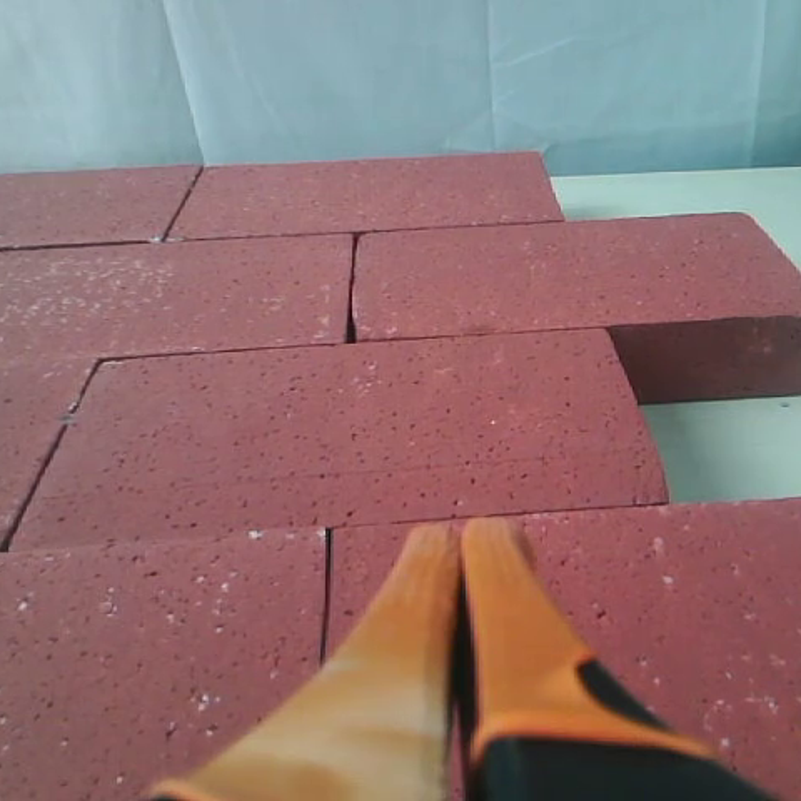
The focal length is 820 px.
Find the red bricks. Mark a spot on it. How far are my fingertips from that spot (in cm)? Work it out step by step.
Where the fingertips would meet: at (464, 585), depth ≈ 12.0 cm
Red bricks: at (354, 426), depth ≈ 33.9 cm
Forward = object depth - fingertip depth = 33.9 - 12.0 = 21.9 cm
Right of the fingertips ≈ -4.6 cm
Down from the fingertips ≈ -0.7 cm
Distance = √(forward² + right² + down²) = √(21.9² + (-4.6)² + (-0.7)²) = 22.4 cm
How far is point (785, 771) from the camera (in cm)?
21.8
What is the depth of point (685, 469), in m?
0.386
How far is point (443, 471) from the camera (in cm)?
31.5
